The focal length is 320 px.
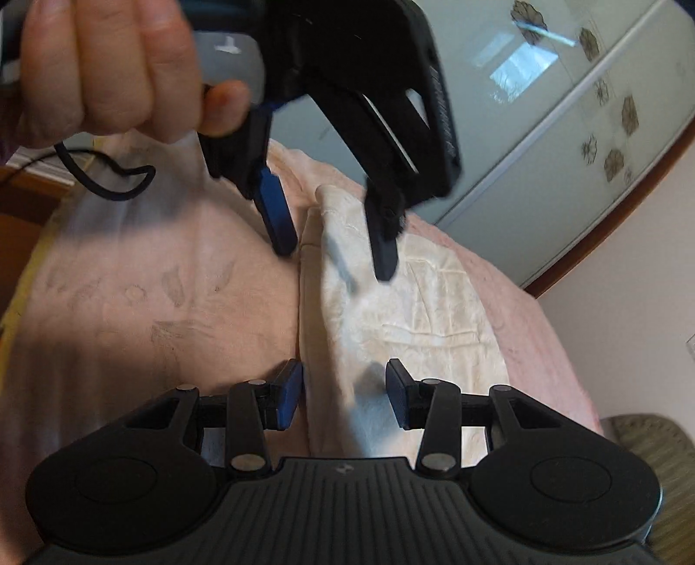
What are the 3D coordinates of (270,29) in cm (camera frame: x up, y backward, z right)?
(9.8, -8.7, -3.0)

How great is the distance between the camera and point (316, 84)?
0.343 ft

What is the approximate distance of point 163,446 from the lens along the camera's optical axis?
5.4 cm

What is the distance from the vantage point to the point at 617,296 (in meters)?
1.197

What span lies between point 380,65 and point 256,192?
4.22 inches

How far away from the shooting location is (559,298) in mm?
1459

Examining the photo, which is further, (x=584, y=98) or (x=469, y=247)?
(x=469, y=247)

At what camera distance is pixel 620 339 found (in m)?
1.134

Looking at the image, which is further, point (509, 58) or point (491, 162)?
point (491, 162)

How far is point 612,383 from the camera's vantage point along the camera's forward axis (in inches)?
43.68

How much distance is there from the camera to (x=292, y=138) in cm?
67.7

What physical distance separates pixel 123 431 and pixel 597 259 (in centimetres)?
184.4

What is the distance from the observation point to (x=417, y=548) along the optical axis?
0.119ft

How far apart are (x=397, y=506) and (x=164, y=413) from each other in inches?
2.66

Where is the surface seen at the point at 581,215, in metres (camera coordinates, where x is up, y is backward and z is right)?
(0.389, -1.244, 1.103)

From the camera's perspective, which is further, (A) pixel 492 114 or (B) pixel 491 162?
(B) pixel 491 162

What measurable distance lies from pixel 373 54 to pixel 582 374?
1.659 m
